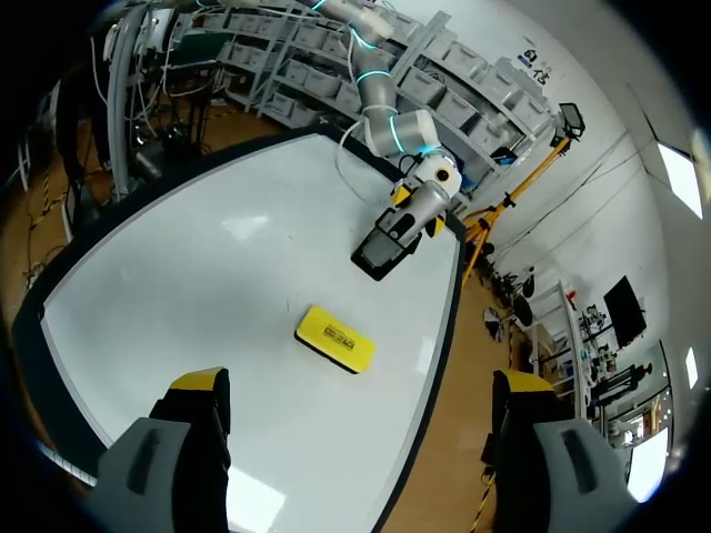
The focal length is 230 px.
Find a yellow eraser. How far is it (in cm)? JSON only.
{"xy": [327, 335], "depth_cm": 30.2}
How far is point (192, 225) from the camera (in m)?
0.305
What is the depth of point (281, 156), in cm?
51.2
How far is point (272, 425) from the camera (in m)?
0.224
